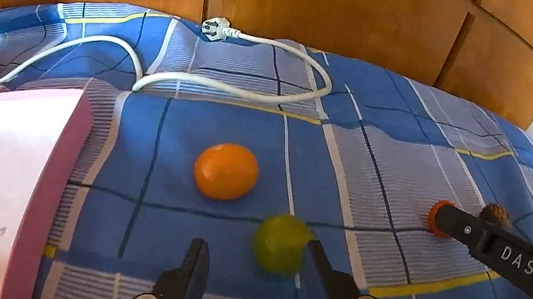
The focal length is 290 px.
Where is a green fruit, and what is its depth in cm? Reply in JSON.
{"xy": [281, 244], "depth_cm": 13.8}
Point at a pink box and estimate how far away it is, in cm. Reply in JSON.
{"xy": [37, 201], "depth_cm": 11.5}
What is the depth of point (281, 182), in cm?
19.6
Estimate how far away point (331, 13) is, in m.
0.34
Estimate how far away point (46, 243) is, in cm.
12.8
